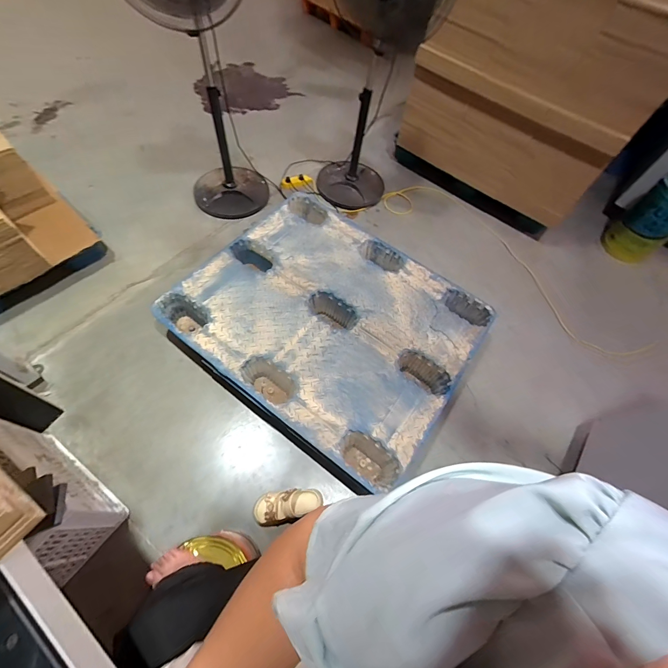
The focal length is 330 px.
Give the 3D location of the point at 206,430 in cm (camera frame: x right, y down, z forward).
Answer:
(-50.3, 38.2, 130.0)

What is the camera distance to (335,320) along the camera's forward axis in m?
1.508

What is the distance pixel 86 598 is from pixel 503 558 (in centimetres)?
133.6

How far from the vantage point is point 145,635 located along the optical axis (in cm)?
45.0

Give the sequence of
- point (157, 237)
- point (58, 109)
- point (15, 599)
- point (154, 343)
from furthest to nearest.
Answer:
point (58, 109) > point (157, 237) > point (154, 343) > point (15, 599)

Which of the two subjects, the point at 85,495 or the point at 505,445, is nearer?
the point at 85,495

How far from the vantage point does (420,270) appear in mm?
1512

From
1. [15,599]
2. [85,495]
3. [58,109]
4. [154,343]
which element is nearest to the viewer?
[15,599]

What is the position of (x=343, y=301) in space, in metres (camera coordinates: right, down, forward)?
(0.043, -0.139, 1.428)

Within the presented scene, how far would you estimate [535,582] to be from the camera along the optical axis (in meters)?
0.136

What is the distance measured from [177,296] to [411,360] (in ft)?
3.313

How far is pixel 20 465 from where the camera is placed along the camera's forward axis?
2.738 ft

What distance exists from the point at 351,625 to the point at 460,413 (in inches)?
50.10

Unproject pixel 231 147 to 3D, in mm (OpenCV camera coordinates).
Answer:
(-514, -940, 1657)

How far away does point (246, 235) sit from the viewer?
1562 millimetres

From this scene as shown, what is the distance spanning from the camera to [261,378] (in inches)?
54.30

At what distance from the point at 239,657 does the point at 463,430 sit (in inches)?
47.06

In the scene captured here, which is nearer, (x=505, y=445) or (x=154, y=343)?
(x=505, y=445)

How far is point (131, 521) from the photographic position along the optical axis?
3.600 ft

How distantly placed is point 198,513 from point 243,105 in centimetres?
247.3

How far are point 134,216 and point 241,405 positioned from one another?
1.184 metres

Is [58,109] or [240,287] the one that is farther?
[58,109]

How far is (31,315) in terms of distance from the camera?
52.56 inches
